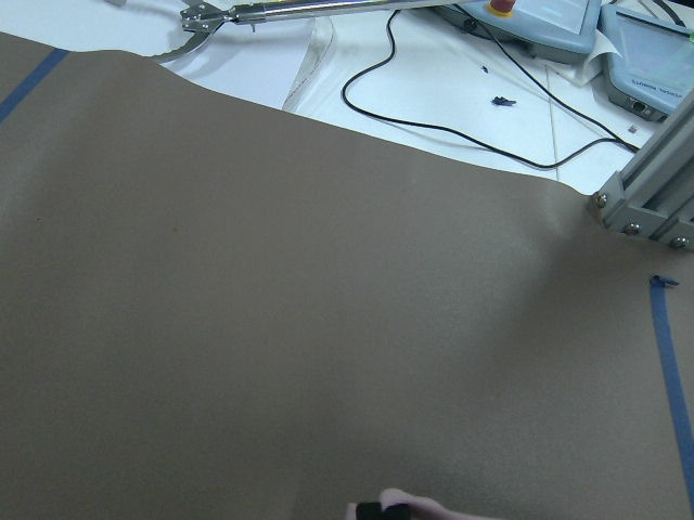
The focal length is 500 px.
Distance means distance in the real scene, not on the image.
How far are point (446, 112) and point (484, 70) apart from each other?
108 mm

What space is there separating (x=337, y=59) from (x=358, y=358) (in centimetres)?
42.2

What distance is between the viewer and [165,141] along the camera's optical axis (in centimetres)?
29.8

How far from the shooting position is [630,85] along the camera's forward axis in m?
0.59

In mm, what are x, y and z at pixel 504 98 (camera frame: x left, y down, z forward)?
(-181, -190, 582)

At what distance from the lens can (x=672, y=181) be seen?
29.1cm

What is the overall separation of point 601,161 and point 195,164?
447 mm

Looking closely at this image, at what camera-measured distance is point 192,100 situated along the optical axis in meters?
0.32

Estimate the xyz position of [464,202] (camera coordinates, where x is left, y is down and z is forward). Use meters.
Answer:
(-0.074, -0.039, 0.319)

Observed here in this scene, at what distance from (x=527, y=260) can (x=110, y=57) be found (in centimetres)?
29.6

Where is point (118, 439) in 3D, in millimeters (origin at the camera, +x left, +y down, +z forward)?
(91, 70, 201)

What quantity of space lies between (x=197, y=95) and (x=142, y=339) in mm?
174

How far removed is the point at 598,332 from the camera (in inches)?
11.00

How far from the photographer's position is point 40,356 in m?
0.21

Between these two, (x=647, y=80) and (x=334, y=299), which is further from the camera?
(x=647, y=80)

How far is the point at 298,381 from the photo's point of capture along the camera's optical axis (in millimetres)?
229

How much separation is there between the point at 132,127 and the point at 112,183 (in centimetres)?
4.6

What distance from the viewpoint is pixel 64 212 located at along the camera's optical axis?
25.6 centimetres

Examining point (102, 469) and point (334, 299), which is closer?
point (102, 469)

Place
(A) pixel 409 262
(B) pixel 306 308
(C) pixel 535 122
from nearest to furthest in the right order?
(B) pixel 306 308 → (A) pixel 409 262 → (C) pixel 535 122

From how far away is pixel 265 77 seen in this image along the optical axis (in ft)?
1.66

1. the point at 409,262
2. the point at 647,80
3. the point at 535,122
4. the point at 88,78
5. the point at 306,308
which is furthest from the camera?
the point at 647,80

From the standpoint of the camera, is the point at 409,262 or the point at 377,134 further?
the point at 377,134
